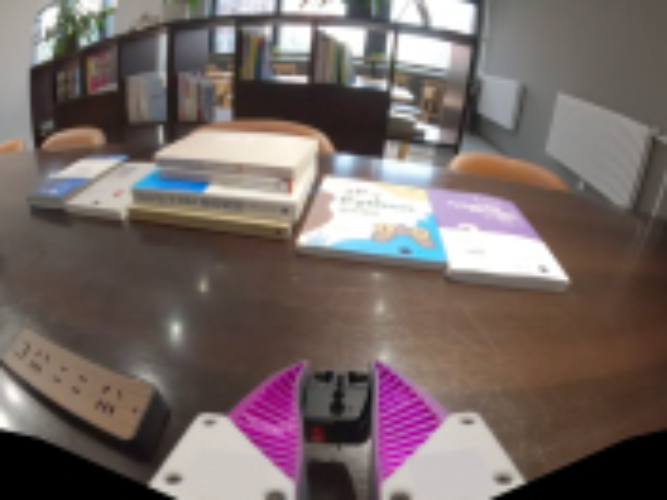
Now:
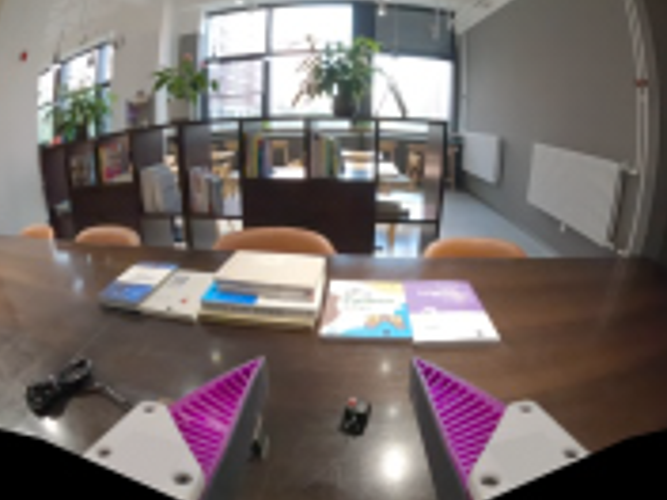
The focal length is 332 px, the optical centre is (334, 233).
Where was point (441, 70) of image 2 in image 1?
[464, 11]
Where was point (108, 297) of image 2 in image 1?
[35, 195]
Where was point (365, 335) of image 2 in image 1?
[372, 251]
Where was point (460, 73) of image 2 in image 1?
[483, 17]
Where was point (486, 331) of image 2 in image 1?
[552, 268]
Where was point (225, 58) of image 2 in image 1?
out of view
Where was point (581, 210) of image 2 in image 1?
[604, 169]
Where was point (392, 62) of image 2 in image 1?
out of view
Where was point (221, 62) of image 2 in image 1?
out of view
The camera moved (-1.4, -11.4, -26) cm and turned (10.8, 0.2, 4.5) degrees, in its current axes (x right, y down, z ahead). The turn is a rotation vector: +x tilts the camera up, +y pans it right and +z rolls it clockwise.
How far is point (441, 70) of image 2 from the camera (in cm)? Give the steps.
Same point in image 1: (464, 11)
Lens distortion: too large to triangulate
Estimated depth: about 568.3 cm
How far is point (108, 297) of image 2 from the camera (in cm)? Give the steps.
Same point in image 1: (35, 195)
Lens distortion: too large to triangulate
Estimated depth: about 72.6 cm
